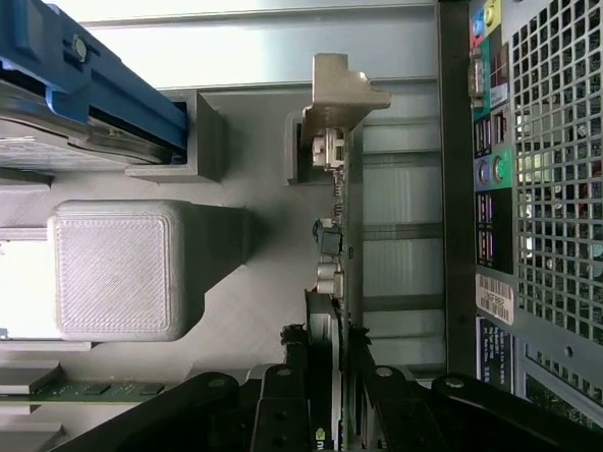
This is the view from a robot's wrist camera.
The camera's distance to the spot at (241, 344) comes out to 0.22 m.
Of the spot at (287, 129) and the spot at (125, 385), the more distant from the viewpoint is the spot at (125, 385).
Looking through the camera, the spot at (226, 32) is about 0.22 m away.
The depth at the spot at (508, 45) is 0.16 m.
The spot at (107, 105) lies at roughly 0.11 m from the camera.
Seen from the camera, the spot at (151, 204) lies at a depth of 0.08 m.
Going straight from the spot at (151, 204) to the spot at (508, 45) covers 0.16 m.
